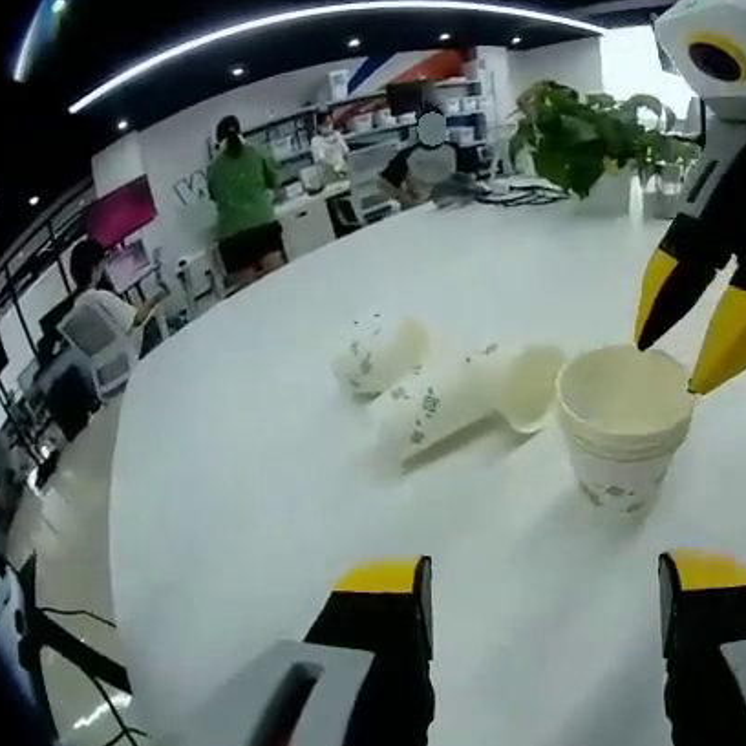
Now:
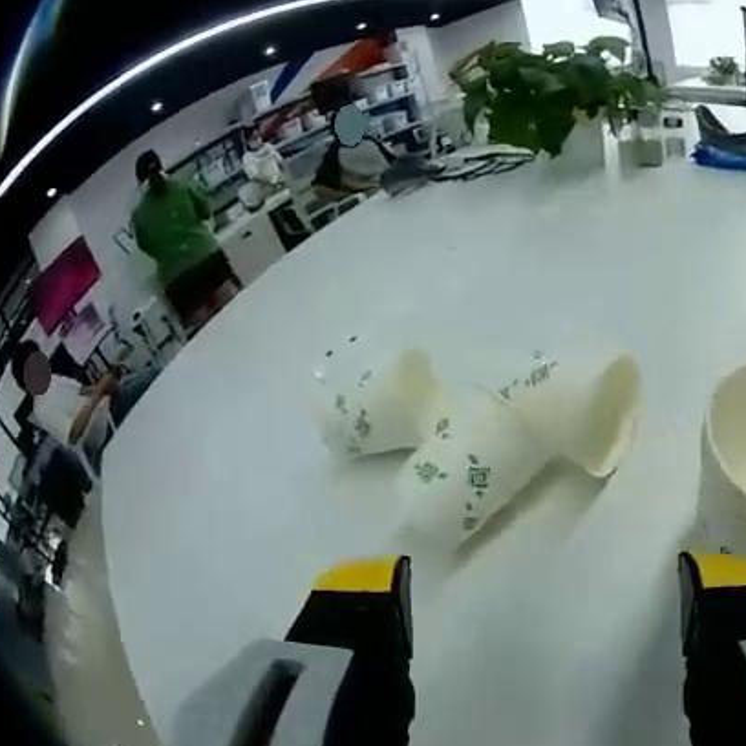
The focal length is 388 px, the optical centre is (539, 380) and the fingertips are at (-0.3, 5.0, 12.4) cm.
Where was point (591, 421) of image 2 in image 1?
[519, 385]
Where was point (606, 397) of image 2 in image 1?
[534, 372]
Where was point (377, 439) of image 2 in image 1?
[373, 378]
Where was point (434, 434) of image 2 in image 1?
[409, 371]
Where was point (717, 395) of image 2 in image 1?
[570, 368]
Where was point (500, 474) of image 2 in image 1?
[448, 410]
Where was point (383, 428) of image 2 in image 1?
[379, 371]
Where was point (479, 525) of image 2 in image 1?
[426, 445]
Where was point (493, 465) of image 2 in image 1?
[443, 400]
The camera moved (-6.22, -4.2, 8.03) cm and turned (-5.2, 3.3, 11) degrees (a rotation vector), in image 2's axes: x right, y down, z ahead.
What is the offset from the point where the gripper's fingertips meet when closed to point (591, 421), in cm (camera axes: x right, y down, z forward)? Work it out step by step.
In image 1: (519, 385)
Lens distortion: small
With the camera's turn undone = (519, 385) rotated by (5.2, -3.3, -11) degrees = (494, 356)
Disparity in x = 494 − 591 = -97 px
Pixels from centre = 494 − 539 = -45 px
Depth = (focal length × move right − pixels from centre × move ahead) ÷ disparity = (388 × (-6.22) − (-45) × 8.03) ÷ (-97) = (-2413.36 − (-361.35)) ÷ (-97) = -2052.01 ÷ (-97) = 21.2 cm
Right of the camera = (x − centre x) × depth ÷ focal length = (591 − 539) × 21.2 ÷ 388 = 2.8 cm
Down from the camera = (y − centre y) × depth ÷ focal length = (421 − 380) × 21.2 ÷ 388 = 2.2 cm
From the fingertips = (right, down, depth) − fingertips = (2.8, 2.2, 21.2) − (-0.3, 5.0, 12.4) = (3.1, -2.8, 8.8) cm
Would the fingertips close on that exact spot? no
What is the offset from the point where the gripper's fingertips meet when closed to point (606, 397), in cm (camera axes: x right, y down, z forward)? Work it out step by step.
In image 1: (534, 372)
Lens distortion: small
With the camera's turn undone = (534, 372) rotated by (5.2, -3.3, -11) degrees = (507, 340)
Disparity in x = 507 − 606 = -99 px
Pixels from centre = 507 − 539 = -32 px
Depth = (focal length × move right − pixels from centre × move ahead) ÷ disparity = (388 × (-6.22) − (-32) × 8.03) ÷ (-99) = (-2413.36 − (-256.96)) ÷ (-99) = -2156.4 ÷ (-99) = 21.8 cm
Right of the camera = (x − centre x) × depth ÷ focal length = (606 − 539) × 21.8 ÷ 388 = 3.8 cm
Down from the camera = (y − centre y) × depth ÷ focal length = (397 − 380) × 21.8 ÷ 388 = 1.0 cm
From the fingertips = (right, down, depth) − fingertips = (3.8, 1.0, 21.8) − (-0.3, 5.0, 12.4) = (4.1, -4.0, 9.4) cm
Would the fingertips close on that exact spot? no
